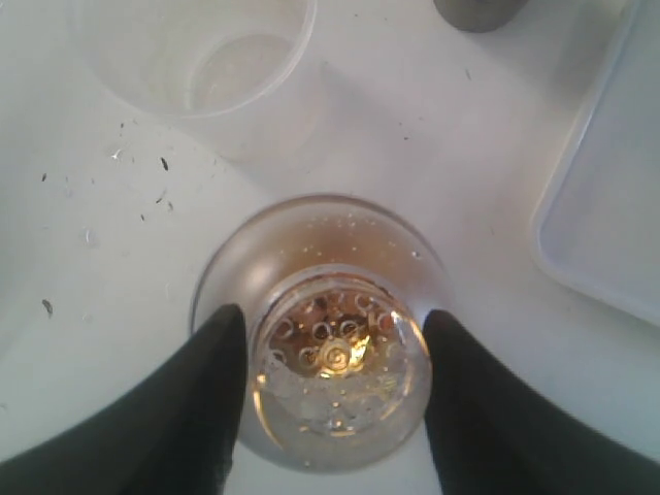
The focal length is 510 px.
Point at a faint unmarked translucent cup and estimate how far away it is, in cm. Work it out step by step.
Location: (201, 62)
Edge pixels: (85, 58), (299, 58)
Apparent size = 299 - 85 = 214 px
Real size: about 12.8 cm
Depth = focal length * real size / apparent size = 510 * 12.8 / 214 = 30.5 cm
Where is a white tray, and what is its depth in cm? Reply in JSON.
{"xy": [608, 197], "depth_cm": 31.2}
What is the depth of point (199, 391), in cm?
7.9
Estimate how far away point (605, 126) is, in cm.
31.4
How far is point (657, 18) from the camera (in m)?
0.317
